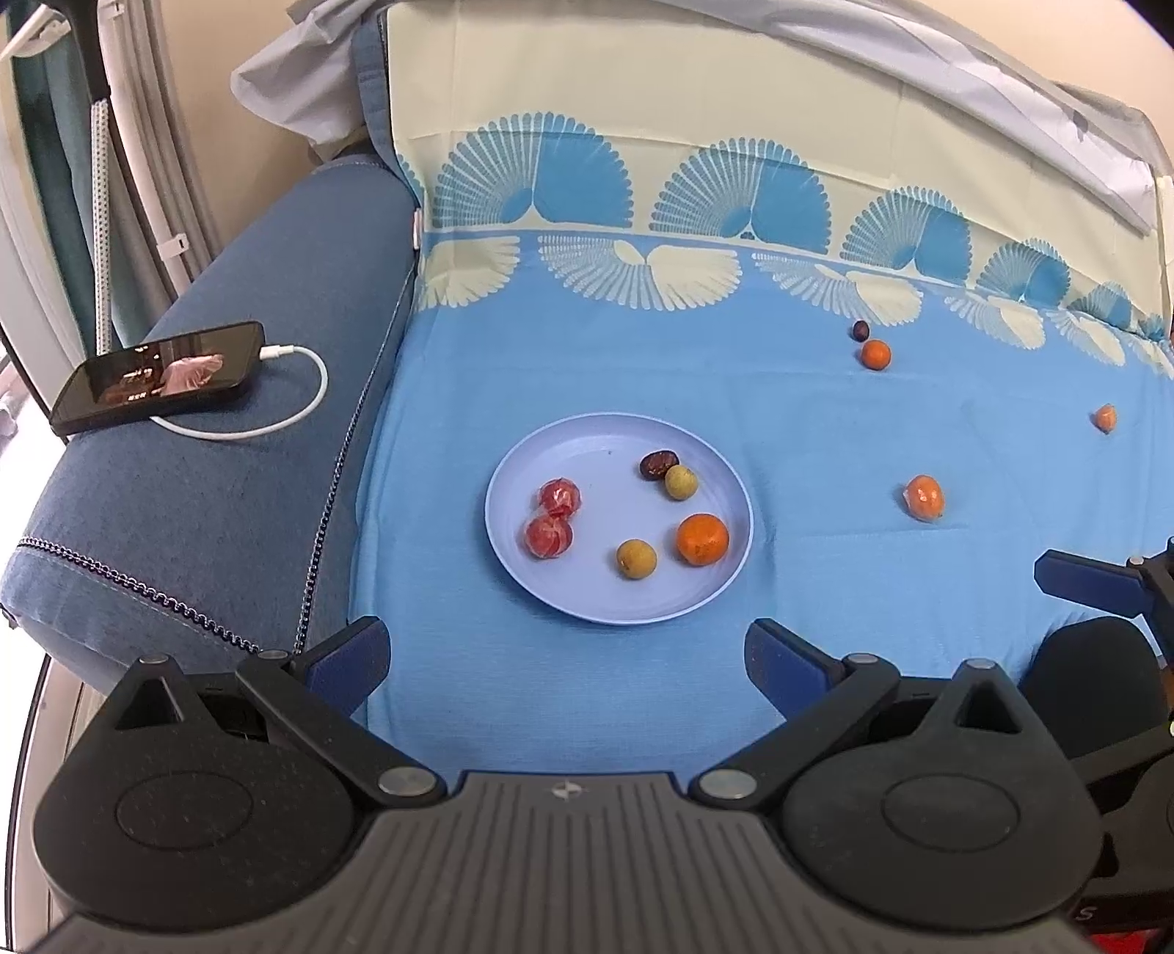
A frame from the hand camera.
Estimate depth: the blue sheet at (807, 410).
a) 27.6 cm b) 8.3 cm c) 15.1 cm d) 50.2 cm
d)
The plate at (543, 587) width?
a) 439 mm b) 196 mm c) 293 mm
b)
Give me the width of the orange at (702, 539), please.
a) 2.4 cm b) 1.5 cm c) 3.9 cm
c)
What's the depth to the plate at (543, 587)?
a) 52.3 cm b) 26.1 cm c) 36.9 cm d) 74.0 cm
c)
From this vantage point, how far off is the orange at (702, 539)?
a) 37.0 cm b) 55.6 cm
a)
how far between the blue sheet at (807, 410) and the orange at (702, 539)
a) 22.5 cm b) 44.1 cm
a)
